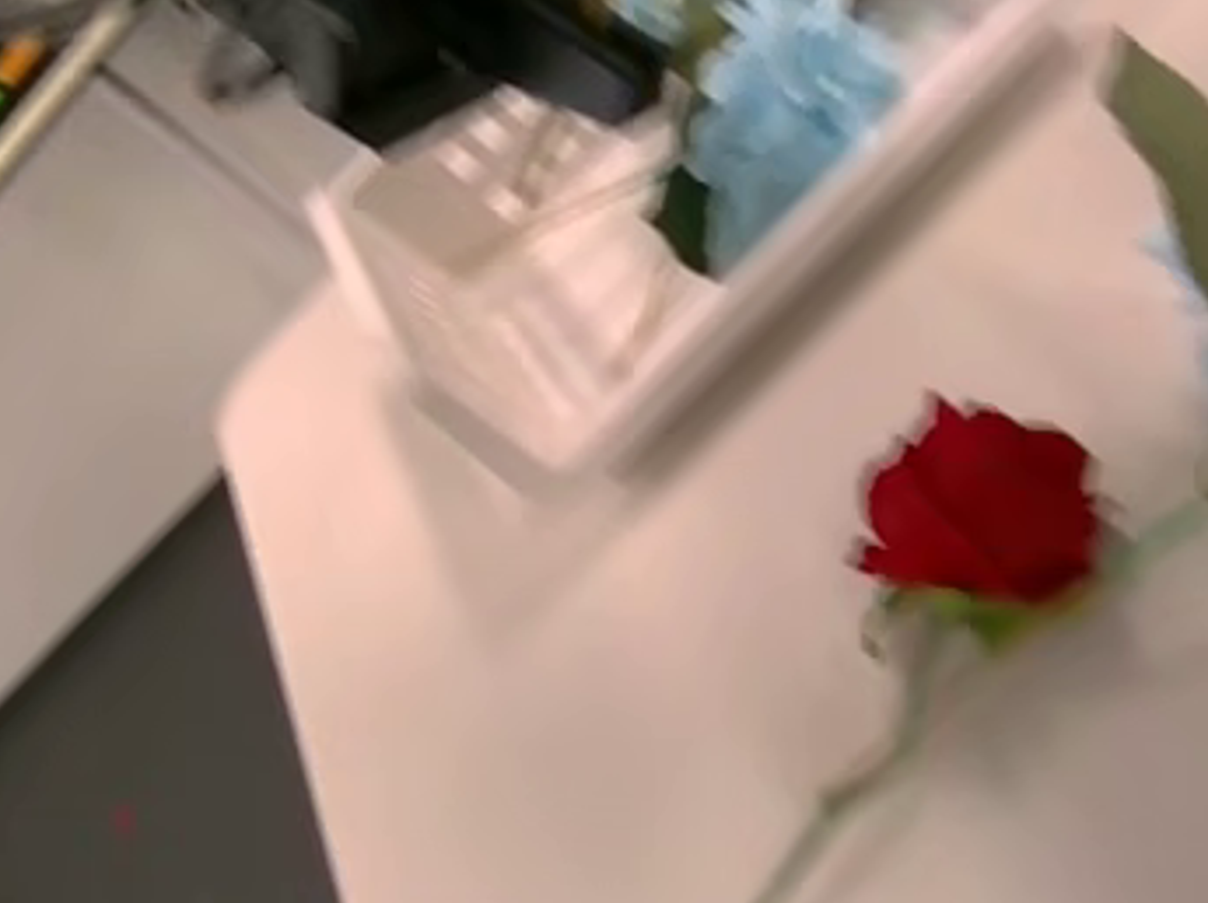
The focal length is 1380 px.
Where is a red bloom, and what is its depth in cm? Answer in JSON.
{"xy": [989, 505], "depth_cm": 43.8}
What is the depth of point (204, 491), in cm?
269.9
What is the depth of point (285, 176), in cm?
245.3
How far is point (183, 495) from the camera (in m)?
2.693
